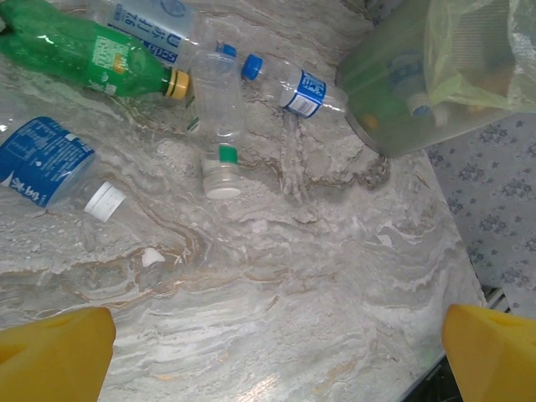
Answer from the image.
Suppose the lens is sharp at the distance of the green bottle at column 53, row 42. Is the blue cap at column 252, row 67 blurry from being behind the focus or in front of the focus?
Behind the focus.
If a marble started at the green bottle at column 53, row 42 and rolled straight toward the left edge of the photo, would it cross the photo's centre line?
No.
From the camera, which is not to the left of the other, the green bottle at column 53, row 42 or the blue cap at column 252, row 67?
The blue cap.
